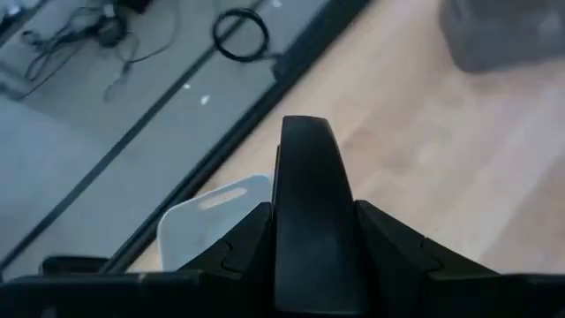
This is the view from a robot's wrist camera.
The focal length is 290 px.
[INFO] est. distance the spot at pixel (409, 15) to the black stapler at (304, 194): 41 centimeters
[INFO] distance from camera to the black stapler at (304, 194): 11 centimeters
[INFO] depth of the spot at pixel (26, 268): 154 centimeters
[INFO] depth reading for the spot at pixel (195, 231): 32 centimeters
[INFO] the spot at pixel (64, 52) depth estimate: 212 centimeters
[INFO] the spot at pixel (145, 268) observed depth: 39 centimeters
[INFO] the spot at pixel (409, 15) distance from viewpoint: 41 centimeters
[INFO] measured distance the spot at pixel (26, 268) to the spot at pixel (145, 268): 172 centimeters
